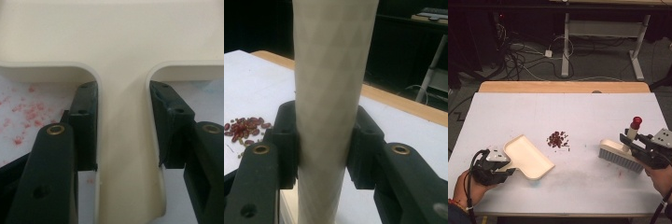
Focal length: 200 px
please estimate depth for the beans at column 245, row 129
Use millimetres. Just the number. 322
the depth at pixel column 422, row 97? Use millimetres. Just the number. 1618
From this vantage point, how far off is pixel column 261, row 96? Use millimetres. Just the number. 416
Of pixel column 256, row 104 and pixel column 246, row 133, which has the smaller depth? pixel column 246, row 133
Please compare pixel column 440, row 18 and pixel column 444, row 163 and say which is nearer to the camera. pixel column 444, row 163
